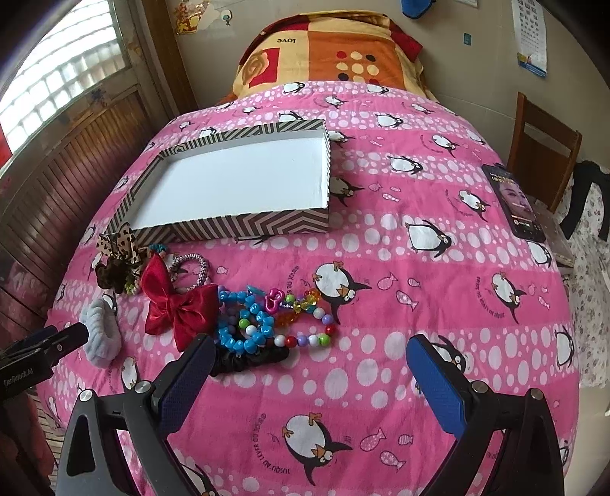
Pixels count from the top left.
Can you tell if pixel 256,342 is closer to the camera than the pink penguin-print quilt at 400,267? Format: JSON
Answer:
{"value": true}
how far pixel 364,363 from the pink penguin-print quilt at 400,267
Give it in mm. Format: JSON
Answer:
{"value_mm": 100}
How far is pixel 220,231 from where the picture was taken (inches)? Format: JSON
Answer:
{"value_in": 10}
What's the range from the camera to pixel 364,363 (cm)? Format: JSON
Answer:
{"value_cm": 17}
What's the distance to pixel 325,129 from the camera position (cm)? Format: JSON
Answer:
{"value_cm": 33}
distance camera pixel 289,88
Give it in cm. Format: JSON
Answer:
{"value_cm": 43}
